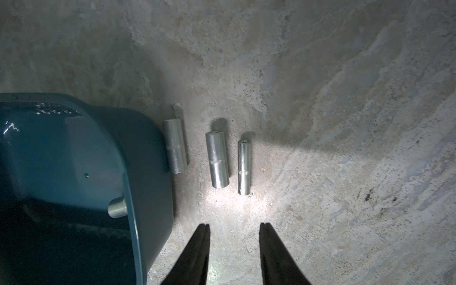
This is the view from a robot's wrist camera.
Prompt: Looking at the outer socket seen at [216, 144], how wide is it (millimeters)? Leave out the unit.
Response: 16

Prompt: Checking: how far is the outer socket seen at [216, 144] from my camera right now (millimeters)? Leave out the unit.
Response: 135

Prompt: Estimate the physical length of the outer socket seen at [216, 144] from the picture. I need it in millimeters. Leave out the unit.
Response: 48

